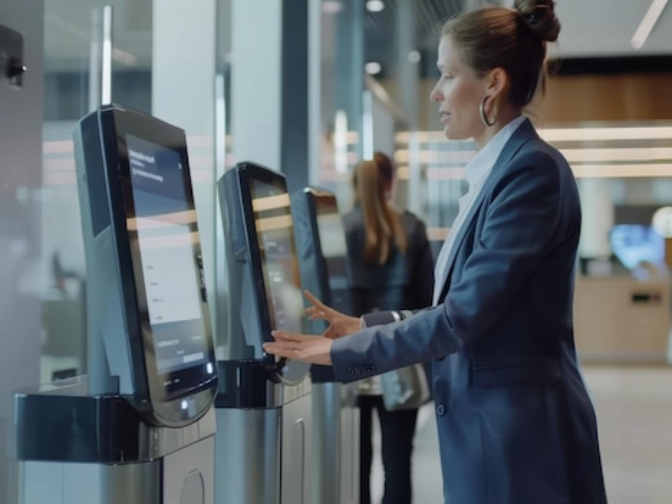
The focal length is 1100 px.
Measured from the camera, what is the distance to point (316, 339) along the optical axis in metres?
2.11

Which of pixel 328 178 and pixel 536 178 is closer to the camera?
pixel 536 178

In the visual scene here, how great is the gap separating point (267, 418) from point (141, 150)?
1052 millimetres

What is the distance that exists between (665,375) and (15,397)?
11685 mm

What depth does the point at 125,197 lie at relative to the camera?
1747mm

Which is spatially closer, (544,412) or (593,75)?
(544,412)

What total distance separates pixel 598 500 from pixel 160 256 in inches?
37.1

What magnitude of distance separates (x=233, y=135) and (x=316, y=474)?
66.2 inches

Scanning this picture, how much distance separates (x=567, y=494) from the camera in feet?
6.66

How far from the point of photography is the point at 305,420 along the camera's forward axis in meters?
3.06

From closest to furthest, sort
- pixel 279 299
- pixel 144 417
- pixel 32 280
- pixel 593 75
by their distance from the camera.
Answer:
pixel 144 417
pixel 32 280
pixel 279 299
pixel 593 75

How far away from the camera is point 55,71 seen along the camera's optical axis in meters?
2.69

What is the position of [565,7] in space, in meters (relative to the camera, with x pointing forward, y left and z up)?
(9.63, -2.00, 2.13)

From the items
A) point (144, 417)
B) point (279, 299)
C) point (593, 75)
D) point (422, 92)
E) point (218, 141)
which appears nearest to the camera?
point (144, 417)

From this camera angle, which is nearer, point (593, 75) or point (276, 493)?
point (276, 493)

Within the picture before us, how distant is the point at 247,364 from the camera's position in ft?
8.79

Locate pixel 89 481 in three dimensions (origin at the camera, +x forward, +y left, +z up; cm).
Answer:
(175, 40, -37)

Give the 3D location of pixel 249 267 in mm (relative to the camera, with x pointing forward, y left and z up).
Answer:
(2659, 211, -38)

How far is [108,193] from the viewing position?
1.73 m

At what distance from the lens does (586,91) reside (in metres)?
12.9

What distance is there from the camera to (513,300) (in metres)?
2.02

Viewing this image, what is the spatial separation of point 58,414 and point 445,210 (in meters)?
9.44

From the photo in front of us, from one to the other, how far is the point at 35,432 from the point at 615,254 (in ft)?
40.4
